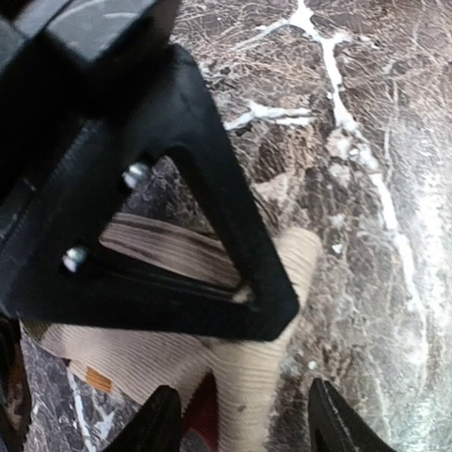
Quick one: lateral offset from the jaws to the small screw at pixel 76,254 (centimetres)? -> left: 3.4
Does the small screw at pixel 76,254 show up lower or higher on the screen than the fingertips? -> higher
